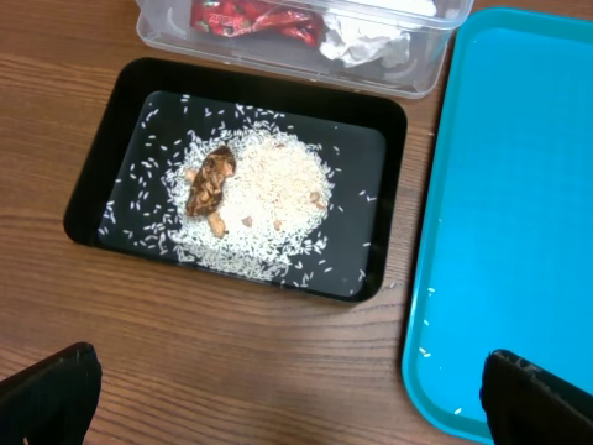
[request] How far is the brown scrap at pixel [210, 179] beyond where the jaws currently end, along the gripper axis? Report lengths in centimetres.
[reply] 27.2
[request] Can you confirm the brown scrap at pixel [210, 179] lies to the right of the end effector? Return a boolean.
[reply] false
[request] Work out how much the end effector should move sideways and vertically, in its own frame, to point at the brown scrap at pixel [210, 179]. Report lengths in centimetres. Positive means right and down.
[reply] (-7.4, 5.2)
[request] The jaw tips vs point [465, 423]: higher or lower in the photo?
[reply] higher
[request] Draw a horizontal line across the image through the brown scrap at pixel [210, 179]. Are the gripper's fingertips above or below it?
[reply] below
